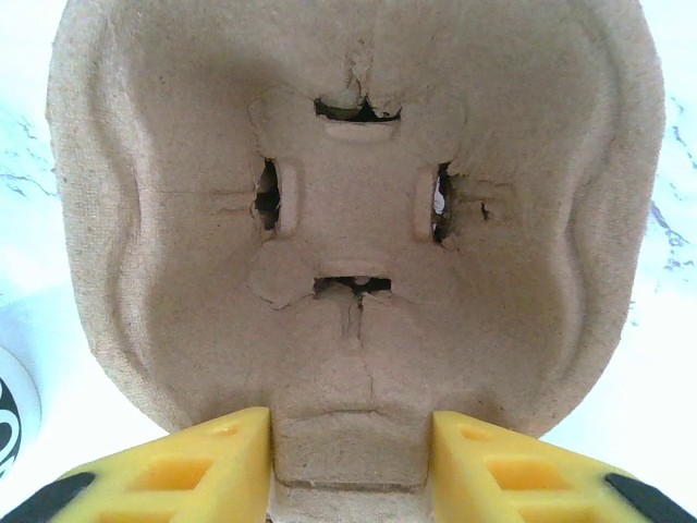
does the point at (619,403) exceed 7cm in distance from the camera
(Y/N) Y
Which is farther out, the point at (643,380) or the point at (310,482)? Probably the point at (643,380).
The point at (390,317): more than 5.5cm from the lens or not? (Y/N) Y
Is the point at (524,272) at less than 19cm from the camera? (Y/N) Y
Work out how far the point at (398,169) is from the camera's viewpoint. Depth: 12cm.
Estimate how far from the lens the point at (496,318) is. Approximately 10cm.
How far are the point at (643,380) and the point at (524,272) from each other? Estimated: 10cm.
